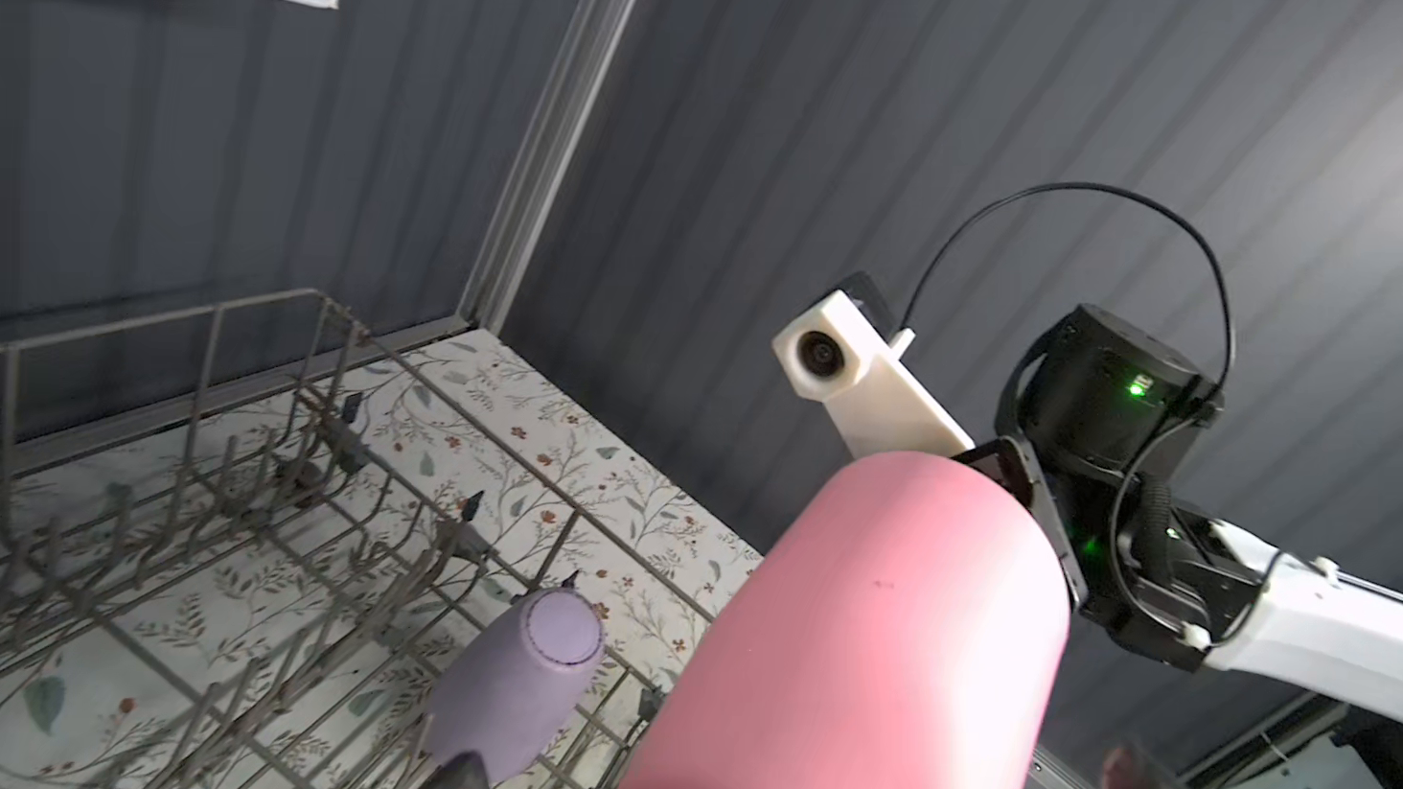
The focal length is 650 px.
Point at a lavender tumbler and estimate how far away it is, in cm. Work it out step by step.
Pixel: (504, 695)
Endpoints: (469, 645), (564, 725)
Apparent size = √((564 - 469)² + (725 - 645)²) = 124 px
Physical size ≈ 7.0 cm
Depth = focal length × physical size / apparent size = 650 × 7.0 / 124 = 36.7 cm
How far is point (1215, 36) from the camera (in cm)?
53.9
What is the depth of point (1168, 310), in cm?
61.4
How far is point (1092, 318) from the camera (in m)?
0.287
